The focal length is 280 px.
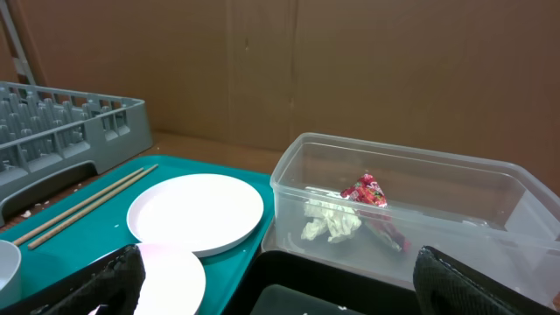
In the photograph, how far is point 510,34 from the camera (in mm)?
447

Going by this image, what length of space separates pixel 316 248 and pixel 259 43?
0.424m

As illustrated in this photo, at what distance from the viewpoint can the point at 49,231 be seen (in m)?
0.360

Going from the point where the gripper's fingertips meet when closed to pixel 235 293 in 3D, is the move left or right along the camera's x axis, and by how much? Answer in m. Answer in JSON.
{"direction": "left", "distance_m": 0.038}

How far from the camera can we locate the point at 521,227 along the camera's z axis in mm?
349

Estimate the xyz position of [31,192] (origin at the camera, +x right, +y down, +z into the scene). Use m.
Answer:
(-0.365, 0.054, 0.417)

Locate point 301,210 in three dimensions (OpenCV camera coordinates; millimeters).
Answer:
(27, 60, 316)

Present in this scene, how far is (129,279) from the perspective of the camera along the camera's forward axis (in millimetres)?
87

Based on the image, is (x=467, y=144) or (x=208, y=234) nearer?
(x=208, y=234)

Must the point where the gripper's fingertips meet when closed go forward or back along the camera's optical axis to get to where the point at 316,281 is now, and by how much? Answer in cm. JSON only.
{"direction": "forward", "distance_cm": 20.0}

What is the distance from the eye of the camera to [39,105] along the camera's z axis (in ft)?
2.237

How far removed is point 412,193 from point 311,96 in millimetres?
272

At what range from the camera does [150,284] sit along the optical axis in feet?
0.912

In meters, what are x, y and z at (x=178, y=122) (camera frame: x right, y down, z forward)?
(-0.253, -0.087, 0.722)

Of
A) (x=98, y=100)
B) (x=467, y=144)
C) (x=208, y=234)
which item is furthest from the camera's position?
(x=98, y=100)

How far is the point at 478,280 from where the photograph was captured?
0.068 meters

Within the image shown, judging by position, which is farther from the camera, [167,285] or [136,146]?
[136,146]

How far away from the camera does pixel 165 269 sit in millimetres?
285

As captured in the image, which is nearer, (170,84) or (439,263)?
(439,263)

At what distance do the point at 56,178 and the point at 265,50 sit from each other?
434mm

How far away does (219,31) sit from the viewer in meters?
0.592

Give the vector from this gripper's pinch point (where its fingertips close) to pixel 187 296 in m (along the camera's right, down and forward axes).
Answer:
(-0.082, 0.093, 0.164)

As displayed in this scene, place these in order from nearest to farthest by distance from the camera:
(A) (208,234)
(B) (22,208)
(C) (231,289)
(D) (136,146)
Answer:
(C) (231,289) → (A) (208,234) → (B) (22,208) → (D) (136,146)

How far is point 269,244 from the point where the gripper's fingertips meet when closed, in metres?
0.277

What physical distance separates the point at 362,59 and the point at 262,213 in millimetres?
345

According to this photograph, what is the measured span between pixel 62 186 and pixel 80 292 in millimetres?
505
